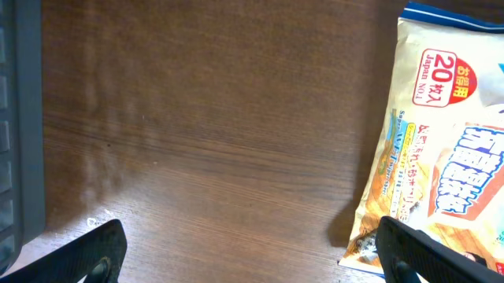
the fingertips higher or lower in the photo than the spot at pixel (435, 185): lower
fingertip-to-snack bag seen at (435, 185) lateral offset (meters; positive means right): 0.140
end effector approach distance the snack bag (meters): 0.089
